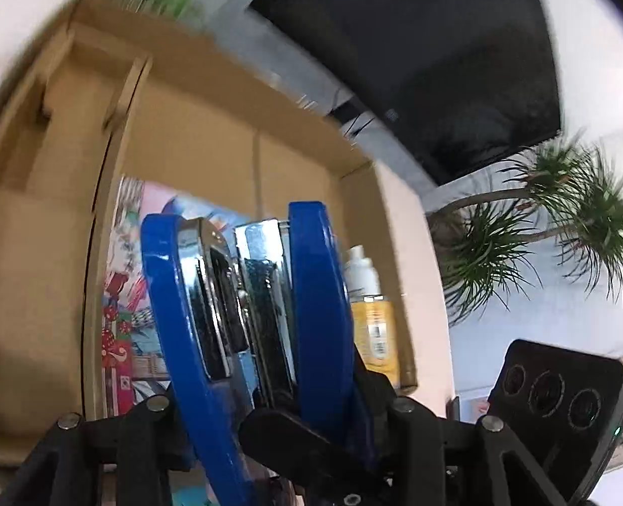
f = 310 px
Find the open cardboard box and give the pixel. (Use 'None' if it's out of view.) 202,131
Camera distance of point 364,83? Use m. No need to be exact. About 0.75 metres
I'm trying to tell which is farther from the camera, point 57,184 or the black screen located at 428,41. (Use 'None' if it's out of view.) The black screen located at 428,41
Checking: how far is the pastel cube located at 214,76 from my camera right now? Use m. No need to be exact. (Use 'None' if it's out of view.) None
